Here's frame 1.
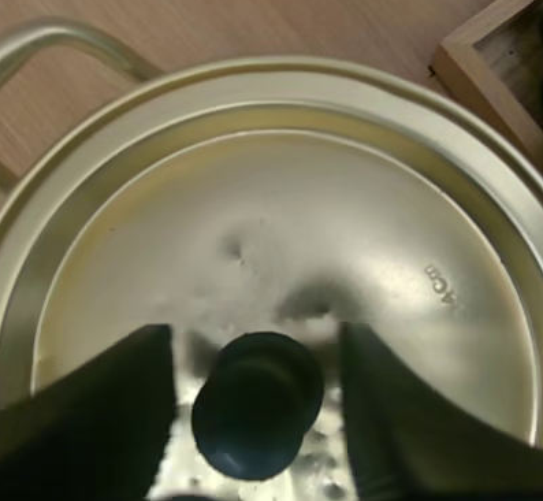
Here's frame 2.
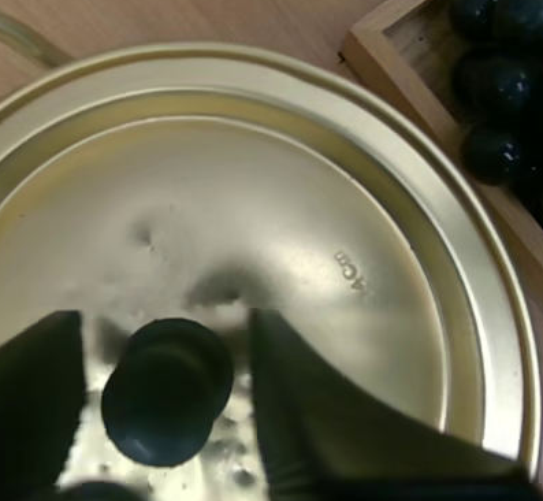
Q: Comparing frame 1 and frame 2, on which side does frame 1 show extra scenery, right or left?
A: left
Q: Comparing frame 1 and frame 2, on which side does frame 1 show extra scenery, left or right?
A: left
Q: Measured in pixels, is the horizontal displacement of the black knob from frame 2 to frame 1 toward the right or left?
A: right
